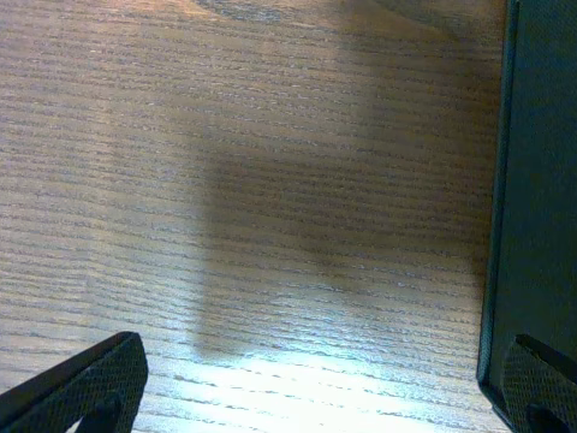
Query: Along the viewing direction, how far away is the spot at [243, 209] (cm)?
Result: 14.6
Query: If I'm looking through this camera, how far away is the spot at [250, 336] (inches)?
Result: 5.7
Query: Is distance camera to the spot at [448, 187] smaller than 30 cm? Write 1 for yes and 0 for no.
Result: 1
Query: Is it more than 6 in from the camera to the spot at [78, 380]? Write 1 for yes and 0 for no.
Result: 0
